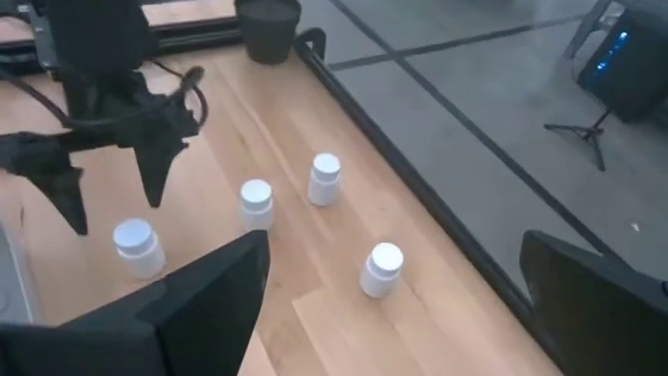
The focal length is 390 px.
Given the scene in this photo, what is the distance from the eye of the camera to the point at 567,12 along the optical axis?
3.417 metres

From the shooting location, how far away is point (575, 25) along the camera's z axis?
327.9 cm

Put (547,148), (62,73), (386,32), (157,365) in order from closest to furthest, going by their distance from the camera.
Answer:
1. (157,365)
2. (62,73)
3. (547,148)
4. (386,32)

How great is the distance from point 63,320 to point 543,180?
2.093 meters

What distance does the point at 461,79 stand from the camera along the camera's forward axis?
8.094ft

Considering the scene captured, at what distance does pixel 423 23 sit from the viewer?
2908 mm

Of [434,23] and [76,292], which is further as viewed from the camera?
[434,23]

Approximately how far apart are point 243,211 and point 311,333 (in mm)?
167

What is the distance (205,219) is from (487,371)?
1.299ft

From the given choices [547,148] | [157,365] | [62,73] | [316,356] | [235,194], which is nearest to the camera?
[157,365]

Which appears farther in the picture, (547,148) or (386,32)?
(386,32)

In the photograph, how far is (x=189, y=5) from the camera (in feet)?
2.794

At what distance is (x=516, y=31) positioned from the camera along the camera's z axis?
306.8cm

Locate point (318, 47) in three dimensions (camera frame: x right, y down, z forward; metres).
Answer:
(-0.032, -0.303, 0.824)

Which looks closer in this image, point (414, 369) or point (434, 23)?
point (414, 369)

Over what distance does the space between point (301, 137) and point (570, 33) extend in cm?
348.3

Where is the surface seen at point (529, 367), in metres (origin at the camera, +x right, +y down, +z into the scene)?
(0.233, 0.213, 0.442)

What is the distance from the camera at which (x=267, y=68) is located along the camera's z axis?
75.0 centimetres

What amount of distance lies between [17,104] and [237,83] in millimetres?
330

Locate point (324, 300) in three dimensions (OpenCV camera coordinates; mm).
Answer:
(-11, 136, 464)

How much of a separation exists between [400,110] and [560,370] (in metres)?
1.853

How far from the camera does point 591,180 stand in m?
2.023

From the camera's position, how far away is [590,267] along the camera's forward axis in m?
0.075
